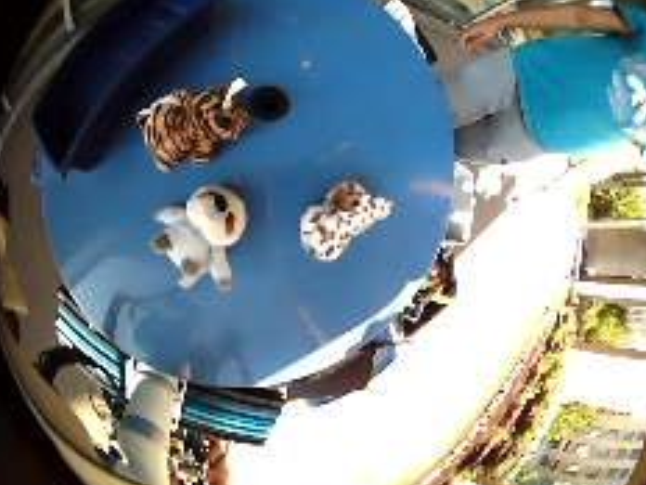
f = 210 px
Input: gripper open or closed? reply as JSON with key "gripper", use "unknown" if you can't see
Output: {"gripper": "unknown"}
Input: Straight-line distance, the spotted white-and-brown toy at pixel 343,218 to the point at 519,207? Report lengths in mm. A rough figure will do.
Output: 3518
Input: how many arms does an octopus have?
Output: An octopus has eight arms.
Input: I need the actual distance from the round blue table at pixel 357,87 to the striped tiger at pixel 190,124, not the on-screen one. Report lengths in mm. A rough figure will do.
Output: 353
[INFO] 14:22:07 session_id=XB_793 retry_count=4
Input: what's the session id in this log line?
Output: The session id is XB_793.
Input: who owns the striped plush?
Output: I can't tell from the photo who owns it.
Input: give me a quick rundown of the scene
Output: Three plush animals lie on a round blue surface: a striped one, a mostly white one and a spotted one. A person in a teal top stands at the edge, and there is bright sunlight with some greenery beyond.
